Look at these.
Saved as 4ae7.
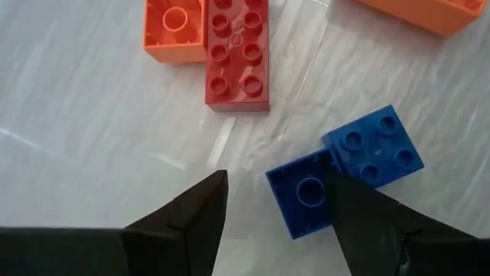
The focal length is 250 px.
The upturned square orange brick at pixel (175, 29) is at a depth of 12.7cm.
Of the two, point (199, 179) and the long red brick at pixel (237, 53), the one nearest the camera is the long red brick at pixel (237, 53).
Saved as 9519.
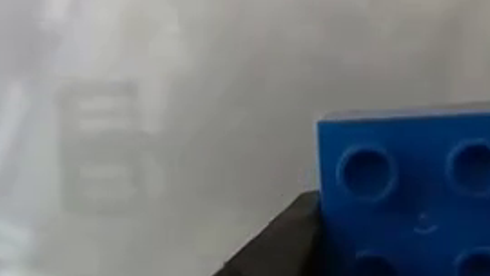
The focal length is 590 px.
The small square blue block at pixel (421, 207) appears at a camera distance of 8.4cm.
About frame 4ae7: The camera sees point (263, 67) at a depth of 12.1cm.
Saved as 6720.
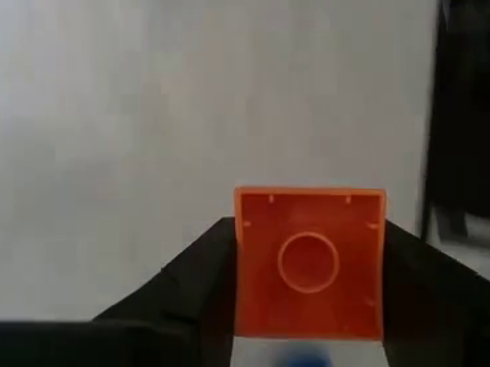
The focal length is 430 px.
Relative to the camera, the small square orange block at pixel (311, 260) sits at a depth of 8.9cm.
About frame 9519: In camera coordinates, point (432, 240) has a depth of 8.4cm.
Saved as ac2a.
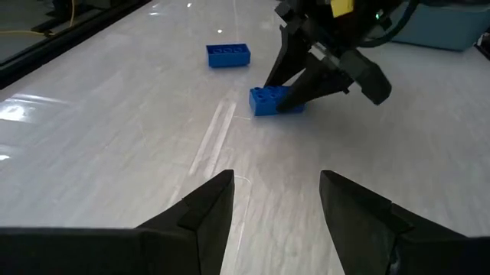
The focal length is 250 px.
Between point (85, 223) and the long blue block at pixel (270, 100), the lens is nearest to point (85, 223).
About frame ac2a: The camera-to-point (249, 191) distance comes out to 23.1cm.
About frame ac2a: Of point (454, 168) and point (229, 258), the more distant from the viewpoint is point (454, 168).
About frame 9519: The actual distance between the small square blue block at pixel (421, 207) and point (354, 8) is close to 7.5cm.
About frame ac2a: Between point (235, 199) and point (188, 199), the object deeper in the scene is point (235, 199).
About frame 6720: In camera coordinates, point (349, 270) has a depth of 8.9cm.
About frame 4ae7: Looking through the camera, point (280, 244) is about 13.4cm away.
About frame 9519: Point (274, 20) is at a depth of 14.6cm.
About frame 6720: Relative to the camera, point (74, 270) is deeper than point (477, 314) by 19.0cm.
